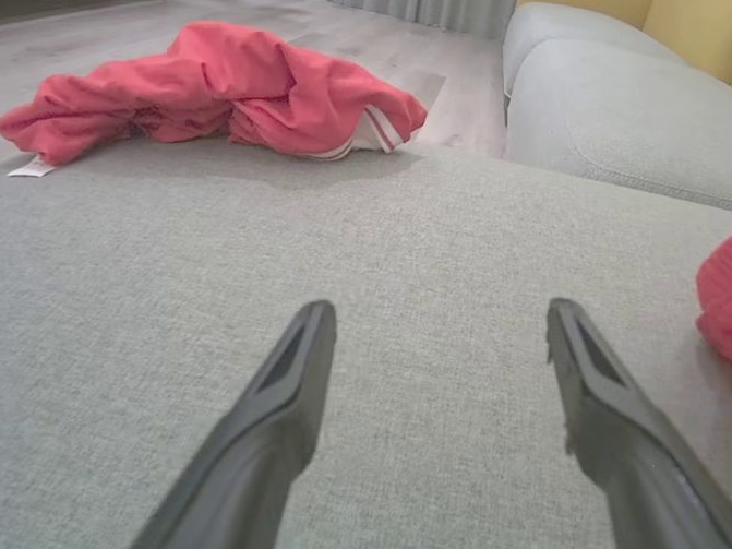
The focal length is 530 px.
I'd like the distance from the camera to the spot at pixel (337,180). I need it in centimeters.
The spot at pixel (337,180) sits about 37.5cm away.
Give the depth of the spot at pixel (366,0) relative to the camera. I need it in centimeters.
360.8cm or so.
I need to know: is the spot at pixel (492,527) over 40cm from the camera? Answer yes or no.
No
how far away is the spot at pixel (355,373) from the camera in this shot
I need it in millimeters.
Somewhere near 227mm.
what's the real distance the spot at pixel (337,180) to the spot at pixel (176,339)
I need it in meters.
About 0.178m.
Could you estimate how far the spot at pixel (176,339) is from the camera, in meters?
Roughly 0.236m.
